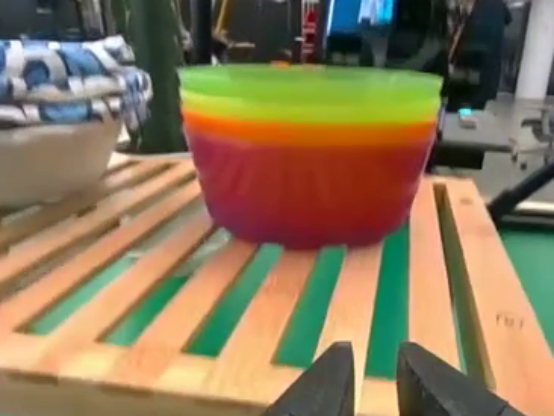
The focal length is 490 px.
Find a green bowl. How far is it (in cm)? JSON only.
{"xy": [308, 93], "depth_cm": 18.3}
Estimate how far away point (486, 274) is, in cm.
20.1
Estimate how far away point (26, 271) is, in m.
0.194
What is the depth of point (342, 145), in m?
0.190
